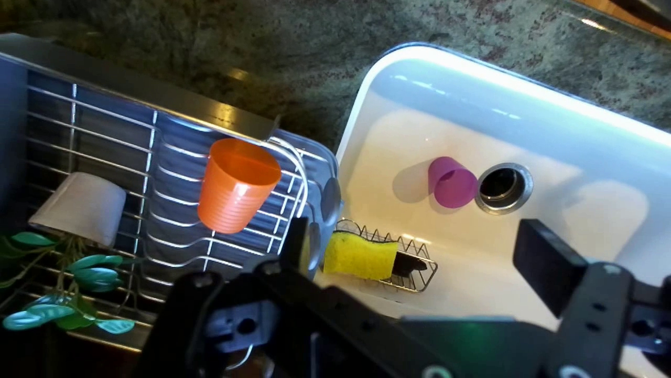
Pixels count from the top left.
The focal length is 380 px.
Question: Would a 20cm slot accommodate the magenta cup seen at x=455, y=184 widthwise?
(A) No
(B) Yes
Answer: (B)

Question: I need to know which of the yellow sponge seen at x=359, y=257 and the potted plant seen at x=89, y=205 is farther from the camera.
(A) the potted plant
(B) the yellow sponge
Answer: (B)

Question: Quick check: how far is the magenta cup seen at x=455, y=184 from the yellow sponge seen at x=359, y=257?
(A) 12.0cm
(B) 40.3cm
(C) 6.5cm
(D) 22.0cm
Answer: (D)

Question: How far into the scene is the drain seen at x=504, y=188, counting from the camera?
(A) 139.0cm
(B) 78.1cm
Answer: (B)

